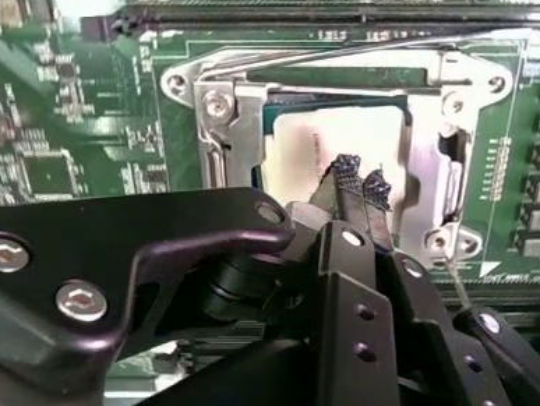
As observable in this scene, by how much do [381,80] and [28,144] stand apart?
0.111 meters

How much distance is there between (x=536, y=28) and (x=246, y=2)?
8.1cm

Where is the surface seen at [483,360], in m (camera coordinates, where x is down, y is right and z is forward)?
(0.028, 0.037, 0.093)

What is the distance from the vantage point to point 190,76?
0.165 m

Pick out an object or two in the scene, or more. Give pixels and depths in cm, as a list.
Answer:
- cpu (316, 143): 16.4 cm

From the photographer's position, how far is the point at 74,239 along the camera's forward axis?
83mm

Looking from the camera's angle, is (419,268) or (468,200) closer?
(419,268)

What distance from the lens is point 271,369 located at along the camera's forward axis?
0.262 feet

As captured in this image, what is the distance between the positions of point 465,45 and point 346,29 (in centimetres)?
3.4

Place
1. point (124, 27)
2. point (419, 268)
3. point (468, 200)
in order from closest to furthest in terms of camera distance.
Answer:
point (419, 268) → point (124, 27) → point (468, 200)

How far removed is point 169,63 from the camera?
0.165 metres

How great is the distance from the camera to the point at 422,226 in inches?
6.63

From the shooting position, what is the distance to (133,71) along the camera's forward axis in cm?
16.7

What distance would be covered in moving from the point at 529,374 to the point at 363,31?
10.0 centimetres

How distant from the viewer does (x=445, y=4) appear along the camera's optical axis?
15.1 cm

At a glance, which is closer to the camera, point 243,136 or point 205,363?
point 243,136

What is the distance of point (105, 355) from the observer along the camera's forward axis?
7.0 cm

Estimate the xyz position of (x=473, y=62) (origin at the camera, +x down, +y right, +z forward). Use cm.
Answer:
(-4.0, 5.8, 15.7)
